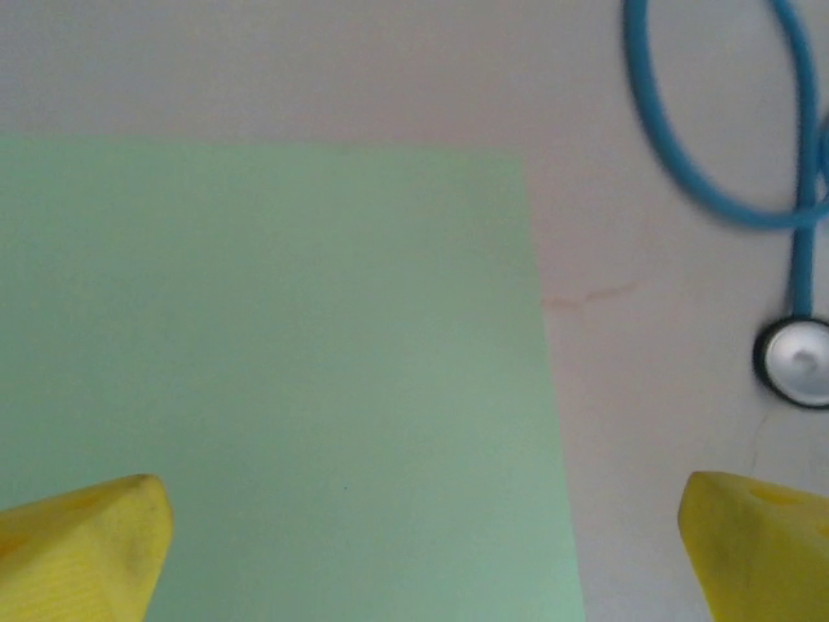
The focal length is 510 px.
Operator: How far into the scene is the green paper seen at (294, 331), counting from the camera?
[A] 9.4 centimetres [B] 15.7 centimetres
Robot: [B] 15.7 centimetres
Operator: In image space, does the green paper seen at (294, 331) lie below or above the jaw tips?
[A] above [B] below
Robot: [A] above
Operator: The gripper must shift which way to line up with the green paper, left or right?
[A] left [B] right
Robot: [A] left
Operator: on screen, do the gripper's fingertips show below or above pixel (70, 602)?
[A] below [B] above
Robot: [B] above
